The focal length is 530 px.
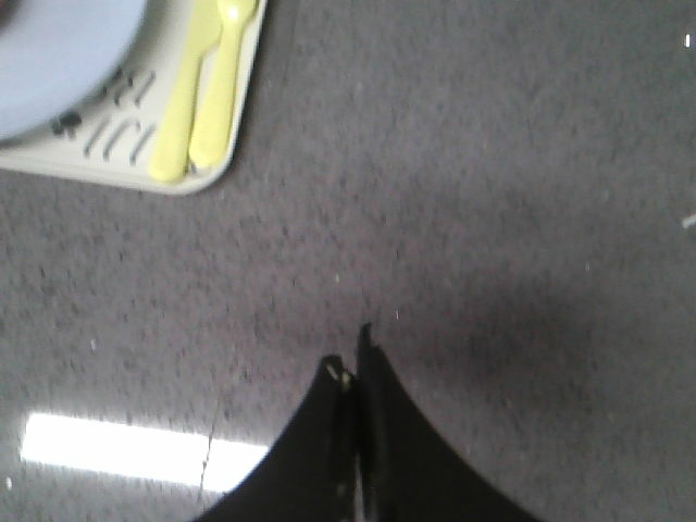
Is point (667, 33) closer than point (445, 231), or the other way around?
point (445, 231)

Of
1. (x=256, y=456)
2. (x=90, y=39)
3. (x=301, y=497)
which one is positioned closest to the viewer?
(x=301, y=497)

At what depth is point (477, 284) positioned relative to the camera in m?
0.33

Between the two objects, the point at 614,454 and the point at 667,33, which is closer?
the point at 614,454

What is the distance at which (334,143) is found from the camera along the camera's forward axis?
34.6cm

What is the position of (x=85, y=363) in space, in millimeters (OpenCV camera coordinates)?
(-149, 66, 311)

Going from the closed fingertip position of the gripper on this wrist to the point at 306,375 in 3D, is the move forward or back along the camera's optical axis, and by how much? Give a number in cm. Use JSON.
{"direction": "forward", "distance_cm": 19.8}

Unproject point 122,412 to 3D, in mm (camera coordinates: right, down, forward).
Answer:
(-126, 93, 306)

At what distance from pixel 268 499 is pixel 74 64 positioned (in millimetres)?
357

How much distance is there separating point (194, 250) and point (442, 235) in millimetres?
153

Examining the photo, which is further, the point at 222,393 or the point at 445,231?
the point at 445,231

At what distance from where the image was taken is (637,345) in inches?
12.86

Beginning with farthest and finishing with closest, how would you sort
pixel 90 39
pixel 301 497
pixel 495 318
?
1. pixel 90 39
2. pixel 495 318
3. pixel 301 497

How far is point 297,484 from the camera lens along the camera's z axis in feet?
0.23

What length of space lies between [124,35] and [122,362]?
209mm

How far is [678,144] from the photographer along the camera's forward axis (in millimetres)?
355

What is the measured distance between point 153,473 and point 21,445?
0.08 m

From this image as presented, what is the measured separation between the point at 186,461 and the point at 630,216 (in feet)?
1.01

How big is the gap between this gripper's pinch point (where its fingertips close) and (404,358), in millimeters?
208

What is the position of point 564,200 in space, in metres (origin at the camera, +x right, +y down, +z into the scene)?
(0.141, -0.030, 0.344)

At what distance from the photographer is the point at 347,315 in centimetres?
32.3

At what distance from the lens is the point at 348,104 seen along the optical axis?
353 mm

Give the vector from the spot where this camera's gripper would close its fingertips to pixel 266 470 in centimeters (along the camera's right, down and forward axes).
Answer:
(-1.3, -0.2, -4.4)

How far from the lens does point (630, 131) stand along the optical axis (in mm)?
355

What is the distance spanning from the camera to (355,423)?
0.319ft

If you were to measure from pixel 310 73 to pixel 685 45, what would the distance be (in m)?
0.26

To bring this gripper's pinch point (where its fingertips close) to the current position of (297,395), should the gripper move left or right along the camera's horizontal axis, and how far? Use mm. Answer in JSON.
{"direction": "left", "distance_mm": 30}
